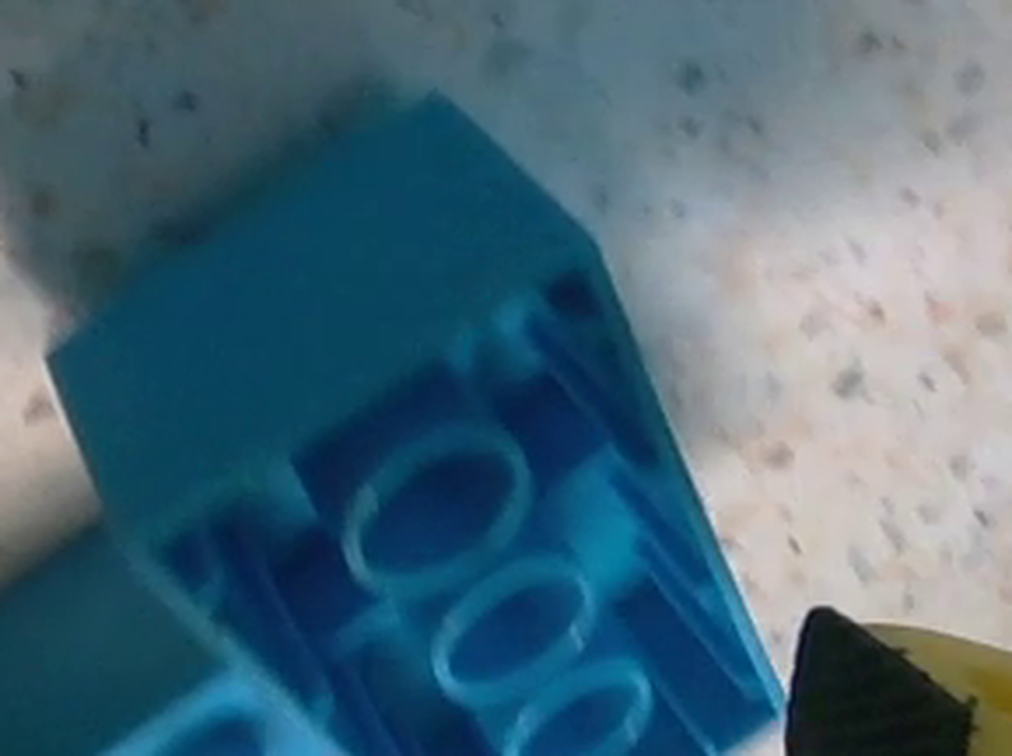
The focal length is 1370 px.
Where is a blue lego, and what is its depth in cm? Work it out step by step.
Position in the image: (372, 418)
Endpoints: (245, 650), (641, 368)
Apparent size = √((641 − 245)² + (650 − 368)²) = 486 px
Real size ≈ 3.0 cm
Distance from the camera = focal length × real size ÷ apparent size = 1370 × 3.0 ÷ 486 = 8.5 cm
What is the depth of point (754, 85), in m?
0.109
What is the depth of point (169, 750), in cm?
9.2
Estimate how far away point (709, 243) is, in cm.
11.7
